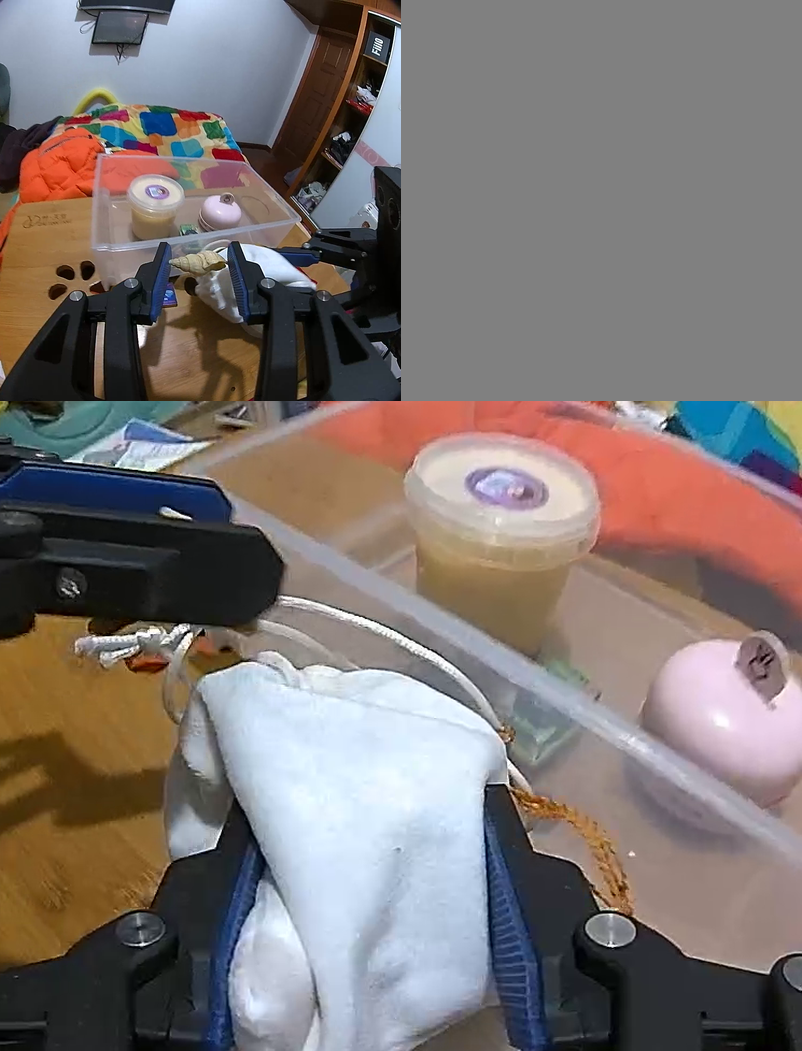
Input: What distance is the white drawstring pouch located at x=366, y=819 from the camera at? Give it in centimeters.
Output: Around 9.6 centimeters.
Input: What distance is the spot at pixel x=151, y=951 from the camera at? Give it in centimeters.
Output: Around 7.4 centimeters.
Input: What distance is the spot at pixel x=679, y=709 from the camera at? Give it in centimeters.
Output: Around 19.0 centimeters.
Input: What distance is the spot at pixel x=231, y=541 from the camera at? Give it in centimeters.
Output: Around 10.6 centimeters.
Input: What distance is the spot at pixel x=265, y=459 from the camera at? Give it in centimeters.
Output: Around 21.3 centimeters.
Input: What distance is the spot at pixel x=535, y=895 from the camera at? Give it in centimeters.
Output: Around 9.0 centimeters.
Input: Can you tell me whether the spot at pixel x=743, y=830 or the spot at pixel x=32, y=661 is closer to the camera?
Output: The spot at pixel x=743, y=830.
Input: How far apart are the white drawstring pouch located at x=366, y=819 and the spot at pixel x=743, y=830 in real space, point to point? Give it in centimeters.
Output: Around 8.0 centimeters.
